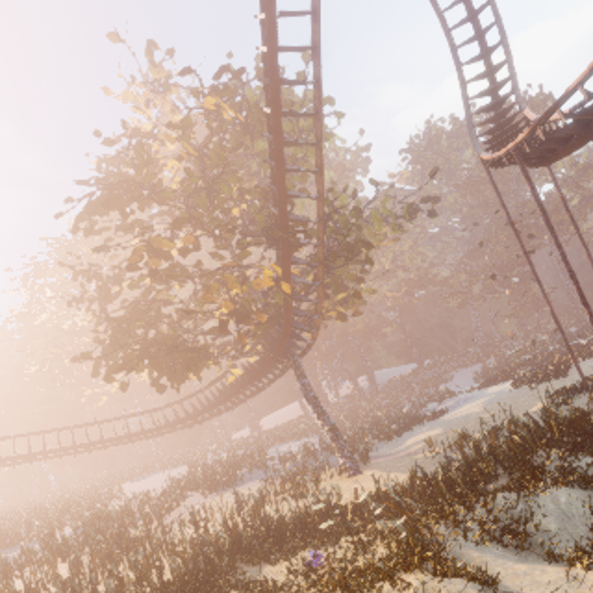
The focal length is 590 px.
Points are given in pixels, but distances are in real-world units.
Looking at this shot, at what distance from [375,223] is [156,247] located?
1039 cm

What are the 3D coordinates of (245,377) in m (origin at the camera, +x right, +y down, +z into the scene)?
(-2.86, 4.78, 33.49)

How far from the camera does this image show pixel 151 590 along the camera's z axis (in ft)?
53.8

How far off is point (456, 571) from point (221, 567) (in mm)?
8725

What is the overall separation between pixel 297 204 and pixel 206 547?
1846 centimetres

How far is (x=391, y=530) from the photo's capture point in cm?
1545

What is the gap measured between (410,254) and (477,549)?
233 feet

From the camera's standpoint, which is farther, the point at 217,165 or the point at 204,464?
the point at 204,464

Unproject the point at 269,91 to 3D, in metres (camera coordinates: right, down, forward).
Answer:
(-0.81, -6.22, 20.44)

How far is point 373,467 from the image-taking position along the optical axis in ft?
91.9

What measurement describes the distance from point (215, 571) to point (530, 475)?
29.9 ft

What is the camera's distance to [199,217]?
2478 cm

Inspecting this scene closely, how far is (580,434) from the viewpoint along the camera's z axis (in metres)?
17.3

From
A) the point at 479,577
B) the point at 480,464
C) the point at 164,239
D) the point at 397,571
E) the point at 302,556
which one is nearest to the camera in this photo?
the point at 479,577

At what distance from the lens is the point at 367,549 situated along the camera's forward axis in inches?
614

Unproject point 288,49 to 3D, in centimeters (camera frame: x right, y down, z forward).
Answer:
(-21, -728, 1994)

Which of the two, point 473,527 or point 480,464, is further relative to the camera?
point 480,464

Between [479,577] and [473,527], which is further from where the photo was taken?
[473,527]

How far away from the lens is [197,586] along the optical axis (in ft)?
50.4

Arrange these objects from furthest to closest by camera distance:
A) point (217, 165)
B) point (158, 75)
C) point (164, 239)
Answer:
point (158, 75), point (217, 165), point (164, 239)

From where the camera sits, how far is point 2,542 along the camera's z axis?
31.5 meters

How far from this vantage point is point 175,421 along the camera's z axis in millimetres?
40002

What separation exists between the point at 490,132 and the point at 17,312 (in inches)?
1884
